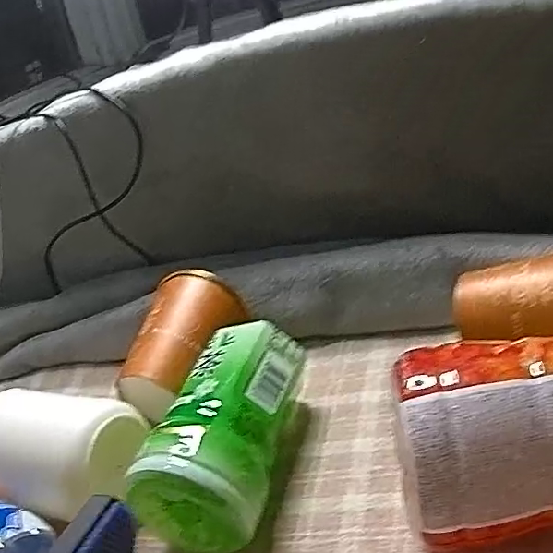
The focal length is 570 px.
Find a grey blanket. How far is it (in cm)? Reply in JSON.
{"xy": [344, 290], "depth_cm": 36.6}
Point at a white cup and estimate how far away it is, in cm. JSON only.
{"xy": [53, 452], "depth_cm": 25.1}
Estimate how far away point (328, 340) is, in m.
0.38
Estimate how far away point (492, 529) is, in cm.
19.8
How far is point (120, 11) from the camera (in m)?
0.96
